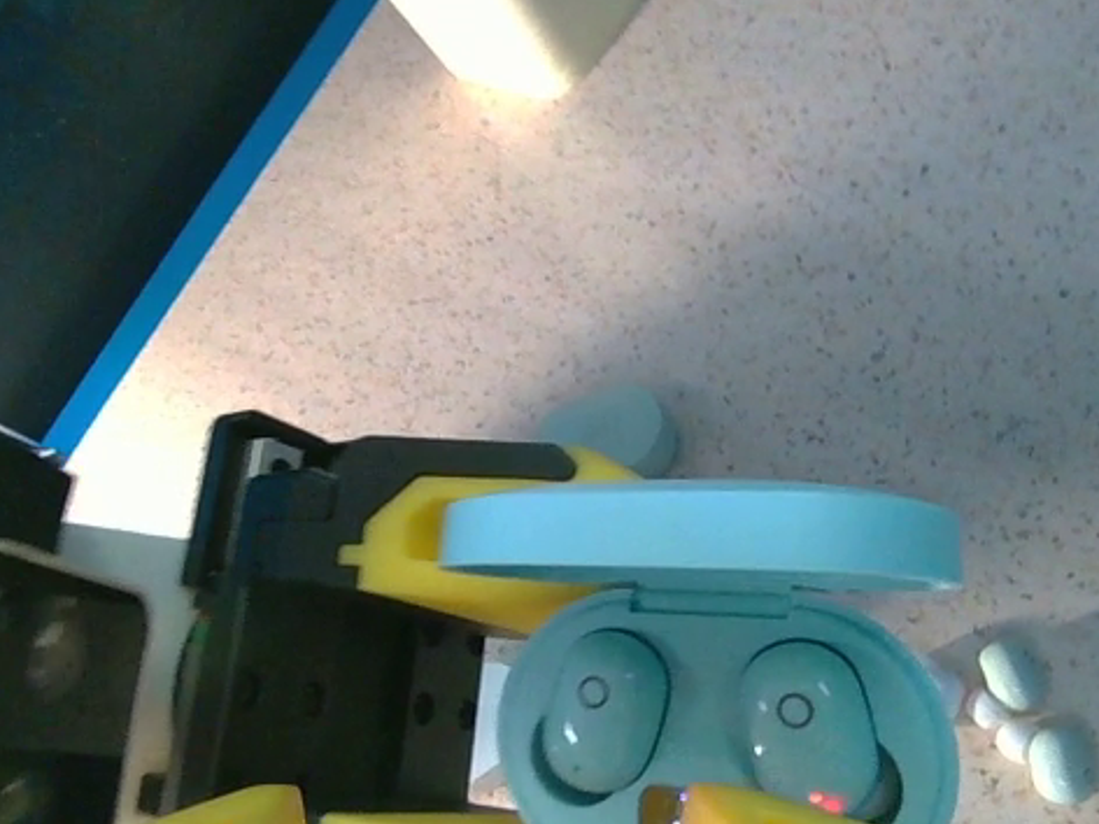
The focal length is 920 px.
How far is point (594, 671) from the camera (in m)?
0.122
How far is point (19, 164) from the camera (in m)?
0.601
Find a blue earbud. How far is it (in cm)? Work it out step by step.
Location: (601, 727)
Opposite edges: (579, 789), (633, 635)
Size in pixels = sqrt((633 - 579)**2 + (789 - 635)**2) = 163 px
Physical size ~ 2.2 cm
Depth = focal length * physical size / size in pixels = 920 * 2.2 / 163 = 12.4 cm
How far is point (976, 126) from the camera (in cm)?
35.7
